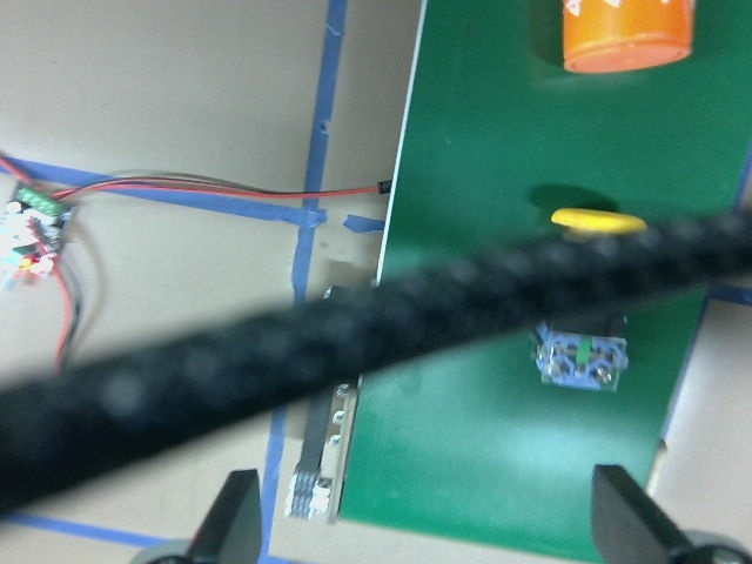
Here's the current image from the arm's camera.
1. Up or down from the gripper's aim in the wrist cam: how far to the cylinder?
Up 5.8 inches.
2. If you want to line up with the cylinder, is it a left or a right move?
Right.
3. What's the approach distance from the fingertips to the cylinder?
2.5 inches.
